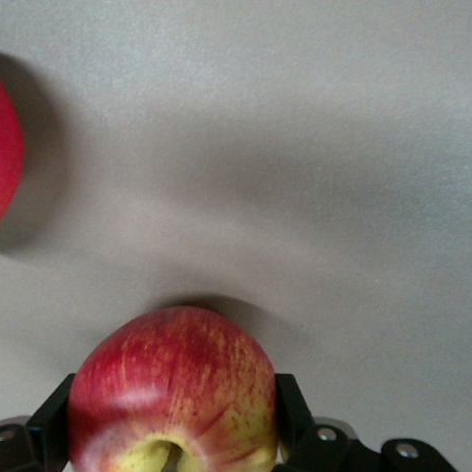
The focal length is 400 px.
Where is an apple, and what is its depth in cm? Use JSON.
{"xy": [171, 408], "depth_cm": 11.5}
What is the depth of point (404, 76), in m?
0.135
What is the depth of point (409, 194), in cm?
14.7
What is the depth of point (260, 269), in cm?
16.3
